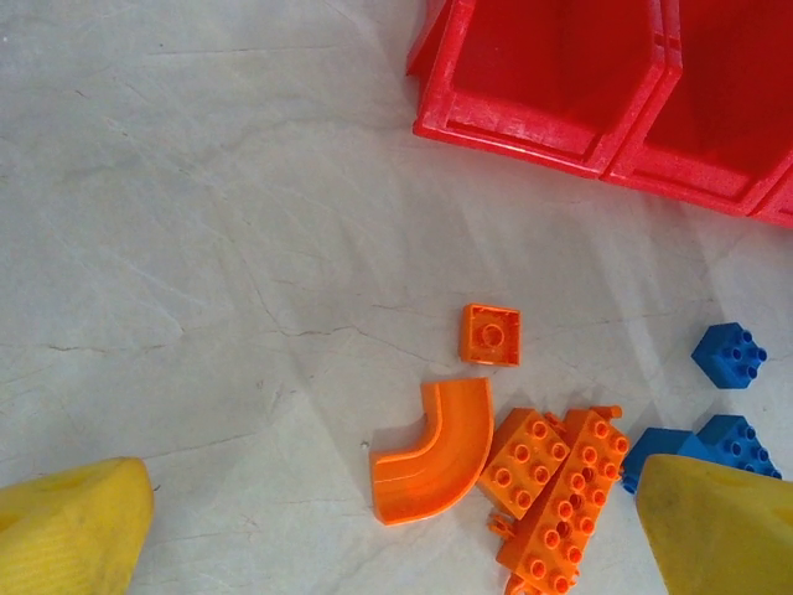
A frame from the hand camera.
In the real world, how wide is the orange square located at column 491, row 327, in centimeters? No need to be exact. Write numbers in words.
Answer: Three centimetres
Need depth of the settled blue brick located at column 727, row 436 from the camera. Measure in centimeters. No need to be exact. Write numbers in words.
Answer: Thirty centimetres
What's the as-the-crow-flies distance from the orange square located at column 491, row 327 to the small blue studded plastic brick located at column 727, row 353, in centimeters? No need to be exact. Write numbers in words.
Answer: Sixteen centimetres
